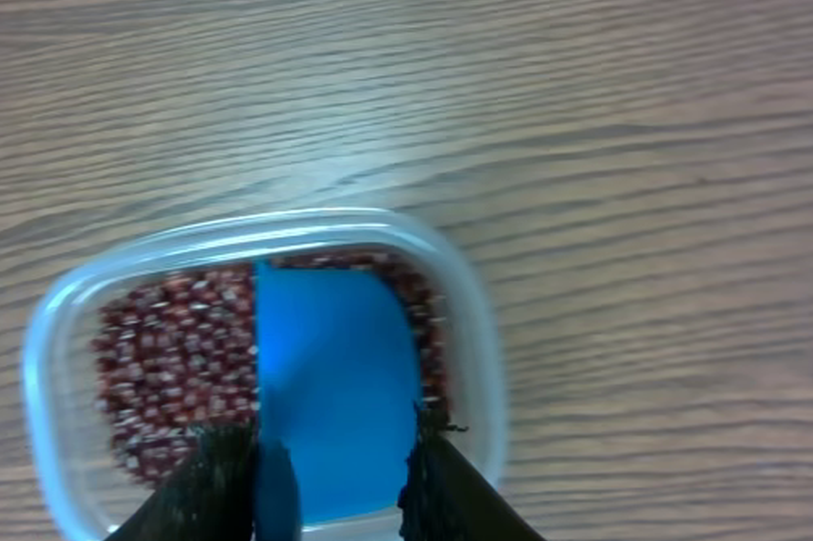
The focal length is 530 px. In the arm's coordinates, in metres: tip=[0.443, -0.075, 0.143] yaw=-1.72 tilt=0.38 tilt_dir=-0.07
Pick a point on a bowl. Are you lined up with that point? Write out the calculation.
Bowl: at (92, 496)
Going straight down, the gripper lands at: (348, 319)
Error right in the image ≈ -0.091 m
Error up in the image ≈ -0.056 m
Image right, in the arm's axes = (cos(yaw), sin(yaw)) = (cos(-1.72), sin(-1.72)) = (-0.149, -0.989)
Image up, in the arm's axes = (-sin(yaw), cos(yaw)) = (0.989, -0.149)
Move = error right × image right + error up × image up = -0.091 × (-0.149, -0.989) + (-0.056) × (0.989, -0.149) = (-0.042, 0.098) m
Target = tip + move = (0.443, -0.075) + (-0.042, 0.098) = (0.401, 0.023) m
Distance to move = √((-0.042)² + 0.098²) = 0.107 m
Lined up (within 0.02 m)? 0.107 ≥ 0.02, so no
